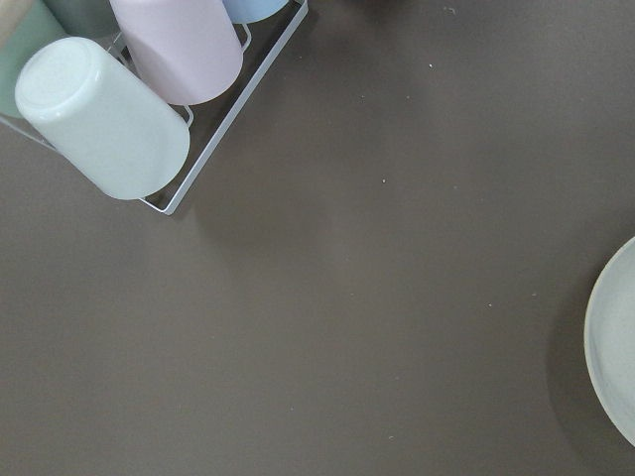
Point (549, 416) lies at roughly 359 mm from the camera.
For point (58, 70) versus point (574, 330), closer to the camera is point (58, 70).
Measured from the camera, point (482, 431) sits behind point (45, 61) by 107 mm.
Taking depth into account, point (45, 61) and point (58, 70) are 12 mm apart.
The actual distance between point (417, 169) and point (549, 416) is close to 223 mm.
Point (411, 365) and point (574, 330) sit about 132 mm from each other.
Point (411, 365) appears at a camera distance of 372 mm.
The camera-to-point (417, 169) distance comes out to 391 mm.
